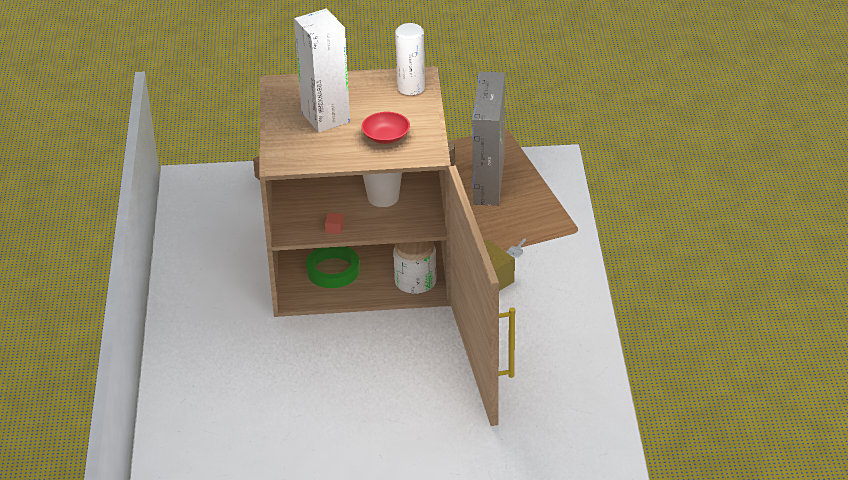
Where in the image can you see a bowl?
(385, 127)

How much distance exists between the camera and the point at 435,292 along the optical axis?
3432 mm

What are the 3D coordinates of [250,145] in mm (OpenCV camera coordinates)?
(-520, -283, 5324)

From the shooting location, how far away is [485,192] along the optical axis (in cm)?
363.1

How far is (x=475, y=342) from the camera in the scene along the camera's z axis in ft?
10.459

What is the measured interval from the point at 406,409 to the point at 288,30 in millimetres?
2821

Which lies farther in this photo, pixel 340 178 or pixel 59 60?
pixel 59 60

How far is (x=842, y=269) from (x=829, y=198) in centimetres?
31.3

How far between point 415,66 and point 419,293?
440 millimetres

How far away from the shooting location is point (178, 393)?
3246mm

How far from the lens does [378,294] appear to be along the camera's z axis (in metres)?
3.431

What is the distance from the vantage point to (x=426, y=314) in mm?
3398

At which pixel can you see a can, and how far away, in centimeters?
(410, 59), 331.5 centimeters

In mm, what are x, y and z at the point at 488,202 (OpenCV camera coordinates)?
(132, -77, 3647)

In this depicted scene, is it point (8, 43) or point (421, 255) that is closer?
point (421, 255)

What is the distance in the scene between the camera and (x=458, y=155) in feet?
12.425

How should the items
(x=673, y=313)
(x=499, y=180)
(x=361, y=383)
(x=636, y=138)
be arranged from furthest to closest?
1. (x=636, y=138)
2. (x=673, y=313)
3. (x=499, y=180)
4. (x=361, y=383)

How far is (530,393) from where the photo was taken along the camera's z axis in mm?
3226

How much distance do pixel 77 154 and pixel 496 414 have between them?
252.2 cm
